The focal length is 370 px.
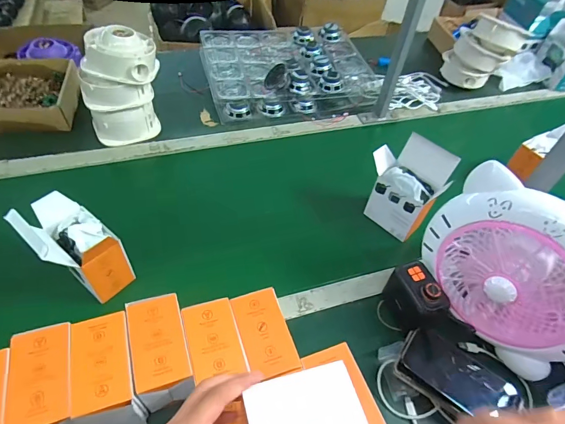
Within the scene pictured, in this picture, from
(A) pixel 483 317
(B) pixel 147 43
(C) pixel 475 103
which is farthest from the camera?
(C) pixel 475 103

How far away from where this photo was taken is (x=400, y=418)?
50.6cm

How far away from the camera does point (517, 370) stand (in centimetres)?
55.3

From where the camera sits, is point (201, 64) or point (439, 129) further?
point (439, 129)

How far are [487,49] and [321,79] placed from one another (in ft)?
1.480

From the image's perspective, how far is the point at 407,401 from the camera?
52.1cm

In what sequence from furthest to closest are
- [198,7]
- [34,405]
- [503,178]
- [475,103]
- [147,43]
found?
[198,7] → [475,103] → [147,43] → [503,178] → [34,405]

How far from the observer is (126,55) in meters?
0.696

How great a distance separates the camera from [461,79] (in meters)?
1.045

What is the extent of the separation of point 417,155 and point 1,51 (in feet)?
5.371

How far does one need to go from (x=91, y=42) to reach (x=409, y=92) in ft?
2.589

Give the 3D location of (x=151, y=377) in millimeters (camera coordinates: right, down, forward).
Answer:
(-152, 193, 430)

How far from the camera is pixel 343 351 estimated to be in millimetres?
462

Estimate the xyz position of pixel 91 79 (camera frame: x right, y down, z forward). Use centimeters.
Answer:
(-37.2, -25.7, 71.7)

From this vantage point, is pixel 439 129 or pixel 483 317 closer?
pixel 483 317

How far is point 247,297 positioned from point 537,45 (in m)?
1.230

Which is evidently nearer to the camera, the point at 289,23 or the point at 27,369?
the point at 27,369

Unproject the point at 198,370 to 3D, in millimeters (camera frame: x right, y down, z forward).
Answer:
(-99, 188, 437)

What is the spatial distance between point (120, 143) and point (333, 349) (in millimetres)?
646

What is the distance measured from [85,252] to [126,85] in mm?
383

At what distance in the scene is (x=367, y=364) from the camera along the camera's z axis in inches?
21.61

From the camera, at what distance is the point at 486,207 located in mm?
490

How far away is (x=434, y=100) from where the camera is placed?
3.338 ft
